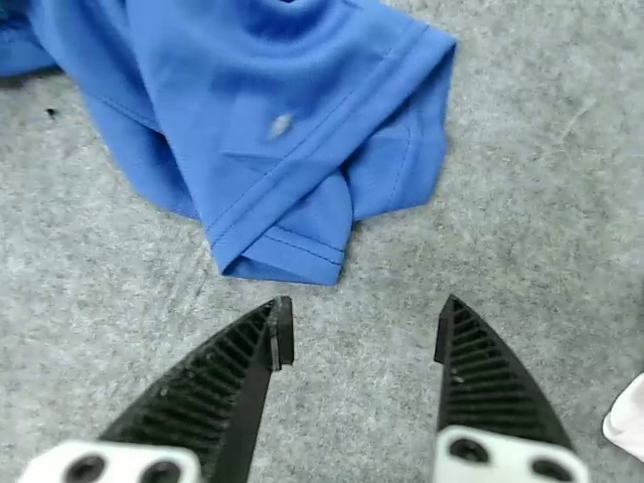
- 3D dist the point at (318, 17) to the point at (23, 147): 5 inches
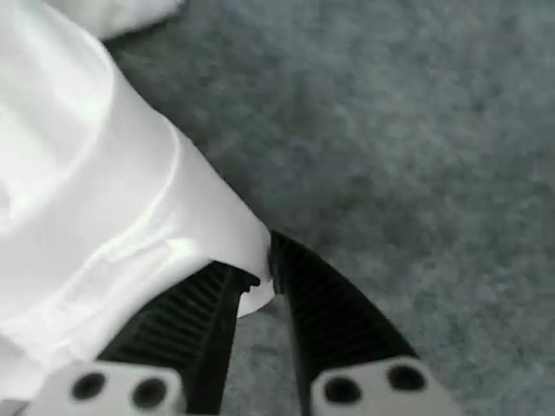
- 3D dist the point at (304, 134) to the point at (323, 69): 1 inch
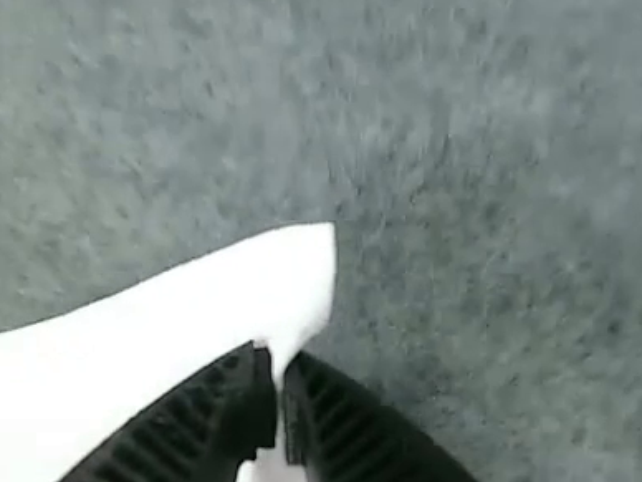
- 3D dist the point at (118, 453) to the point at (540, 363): 4 inches
